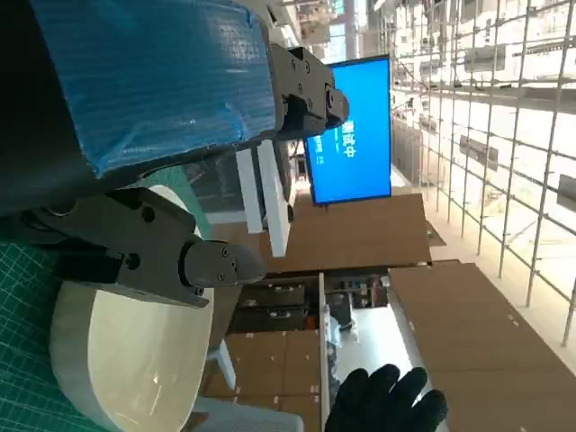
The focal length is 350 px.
- Say the depth of the plate @ [127, 361].
- 0.36 meters
- Can you tell how far the spot at pixel [575, 269] is from the camera?
- 3.23 meters
- Tell me how far into the scene the spot at pixel [280, 294] sits, measured from the camera.
- 3.05 meters
- Please tell me the depth of the spot at pixel [265, 381] as seen from the camera.
- 2.38 meters
- How far away does the spot at pixel [292, 318] sit from the point where this was shot?
- 2.93 meters
- How far off is the spot at pixel [258, 224] from whoever took this picture?
- 1.50 meters
- What's the range from the camera to the spot at pixel [354, 212]?
- 3.10 meters
